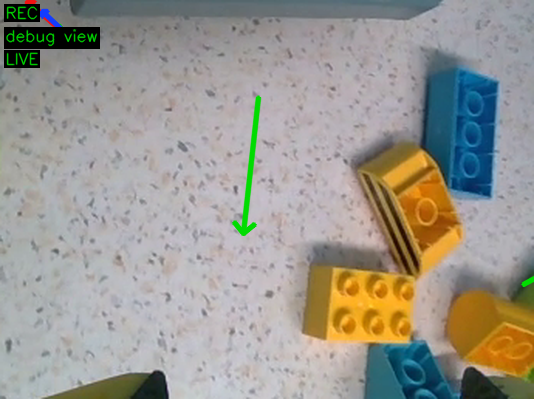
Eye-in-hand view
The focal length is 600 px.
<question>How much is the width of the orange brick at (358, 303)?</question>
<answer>3.2 cm</answer>
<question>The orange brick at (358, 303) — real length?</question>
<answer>5.2 cm</answer>
